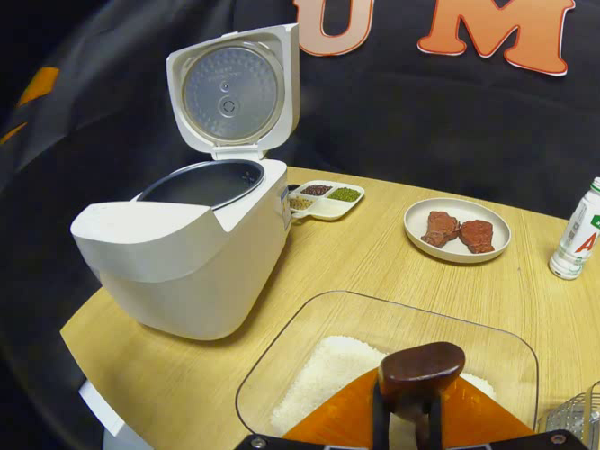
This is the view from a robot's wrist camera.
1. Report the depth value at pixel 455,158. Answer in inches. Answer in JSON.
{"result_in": 27}
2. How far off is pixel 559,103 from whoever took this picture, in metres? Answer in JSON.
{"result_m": 0.41}
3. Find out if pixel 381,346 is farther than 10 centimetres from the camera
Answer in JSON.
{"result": true}
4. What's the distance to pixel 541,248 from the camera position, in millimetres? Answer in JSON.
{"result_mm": 408}
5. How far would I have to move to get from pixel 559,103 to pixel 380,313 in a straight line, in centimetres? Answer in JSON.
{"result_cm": 68}
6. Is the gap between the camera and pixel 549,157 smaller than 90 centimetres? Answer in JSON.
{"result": true}
